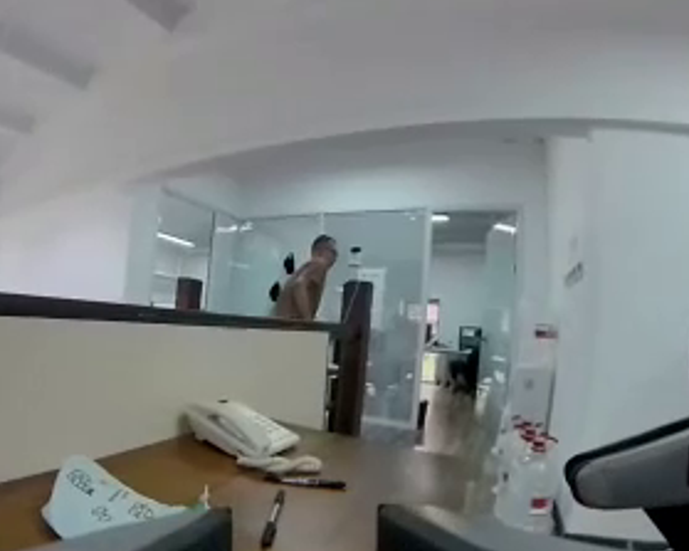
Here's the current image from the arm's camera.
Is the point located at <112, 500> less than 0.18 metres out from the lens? no
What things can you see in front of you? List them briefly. Telephone, pens, paper with writing, desk, partition, plastic bottles, glass walls, a person.
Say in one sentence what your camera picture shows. An office desk with a white telephone, dark pens and a sheet of paper on it, with a person beyond the partition in front of glass walls.
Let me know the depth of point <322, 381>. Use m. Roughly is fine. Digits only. 1.4
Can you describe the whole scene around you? You are at a brown wooden desk in an office, with a white corded phone, two dark pens and a pale sheet of handwritten paper on it. A cream partition with a dark top edge stands behind the desk, and clear bottles with red caps are on the right. Beyond the partition there is a person near glass walls, and an opening leads to another room with a desk and a dark chair.
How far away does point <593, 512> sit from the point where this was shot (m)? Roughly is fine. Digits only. 1.5
